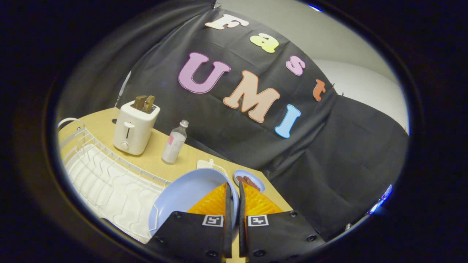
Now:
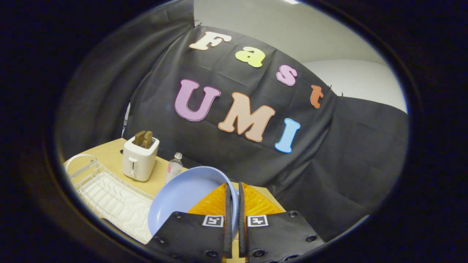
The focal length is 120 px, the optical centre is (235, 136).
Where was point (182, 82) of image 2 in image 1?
[192, 54]
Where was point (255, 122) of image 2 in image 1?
[259, 103]
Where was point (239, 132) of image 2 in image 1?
[243, 110]
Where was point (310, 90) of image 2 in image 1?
[314, 83]
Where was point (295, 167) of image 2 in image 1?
[290, 153]
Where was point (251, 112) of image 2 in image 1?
[258, 92]
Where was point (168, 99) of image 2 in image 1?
[173, 70]
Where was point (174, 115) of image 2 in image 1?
[177, 86]
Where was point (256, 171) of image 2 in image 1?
[253, 152]
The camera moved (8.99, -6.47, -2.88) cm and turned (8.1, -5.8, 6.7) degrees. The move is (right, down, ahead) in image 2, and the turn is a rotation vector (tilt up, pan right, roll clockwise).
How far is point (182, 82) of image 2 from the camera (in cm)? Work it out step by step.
Match in image 1: (192, 54)
Lens distortion: too large to triangulate
Depth by eye: about 73.9 cm
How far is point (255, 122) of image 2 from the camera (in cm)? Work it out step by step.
Match in image 1: (259, 103)
Lens distortion: too large to triangulate
Depth by eye: about 88.3 cm
